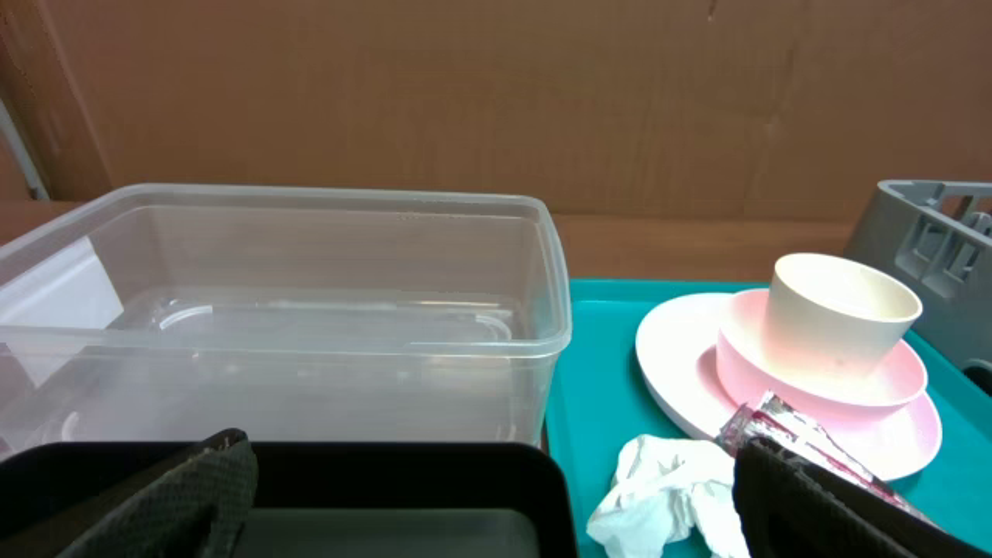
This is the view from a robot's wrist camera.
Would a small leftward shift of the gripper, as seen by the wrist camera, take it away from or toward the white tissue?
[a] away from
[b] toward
a
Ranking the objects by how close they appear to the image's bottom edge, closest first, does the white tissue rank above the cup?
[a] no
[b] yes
b
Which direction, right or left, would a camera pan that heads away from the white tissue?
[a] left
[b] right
a
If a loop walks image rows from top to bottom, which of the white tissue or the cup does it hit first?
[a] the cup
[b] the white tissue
a
